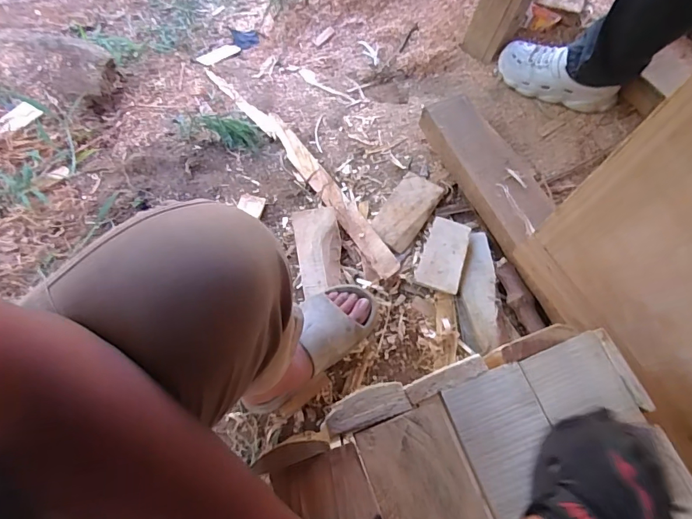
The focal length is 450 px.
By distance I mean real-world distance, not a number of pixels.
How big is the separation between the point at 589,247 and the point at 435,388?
0.400 m

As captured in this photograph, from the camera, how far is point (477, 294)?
2.890 ft

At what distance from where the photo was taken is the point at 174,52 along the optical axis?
137.0 centimetres

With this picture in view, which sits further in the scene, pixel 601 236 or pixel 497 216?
pixel 497 216

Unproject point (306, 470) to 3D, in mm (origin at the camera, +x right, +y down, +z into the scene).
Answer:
(-38, 200, 425)

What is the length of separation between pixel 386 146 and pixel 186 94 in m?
0.569

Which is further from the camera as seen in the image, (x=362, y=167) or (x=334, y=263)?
(x=362, y=167)

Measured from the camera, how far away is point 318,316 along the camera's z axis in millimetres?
768

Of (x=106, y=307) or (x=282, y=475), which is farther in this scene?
(x=282, y=475)

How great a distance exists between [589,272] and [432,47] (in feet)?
2.648

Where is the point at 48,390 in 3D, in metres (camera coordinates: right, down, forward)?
(-0.169, 0.074, 0.252)

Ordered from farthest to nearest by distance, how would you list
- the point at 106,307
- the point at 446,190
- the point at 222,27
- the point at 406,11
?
the point at 222,27 > the point at 406,11 > the point at 446,190 > the point at 106,307

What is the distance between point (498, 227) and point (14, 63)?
3.989 feet

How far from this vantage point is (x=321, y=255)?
87.6 cm

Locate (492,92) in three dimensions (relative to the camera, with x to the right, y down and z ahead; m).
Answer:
(0.371, -0.422, 1.133)

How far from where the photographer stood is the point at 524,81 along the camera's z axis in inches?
42.50

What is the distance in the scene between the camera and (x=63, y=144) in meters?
1.019

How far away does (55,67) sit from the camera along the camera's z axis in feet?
3.591

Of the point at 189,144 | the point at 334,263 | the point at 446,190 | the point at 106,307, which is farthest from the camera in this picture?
the point at 189,144

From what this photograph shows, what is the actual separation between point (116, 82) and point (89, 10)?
1.957 feet

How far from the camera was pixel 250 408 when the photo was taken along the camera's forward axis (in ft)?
2.511

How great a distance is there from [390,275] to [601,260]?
357 mm

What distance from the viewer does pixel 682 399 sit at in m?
0.664
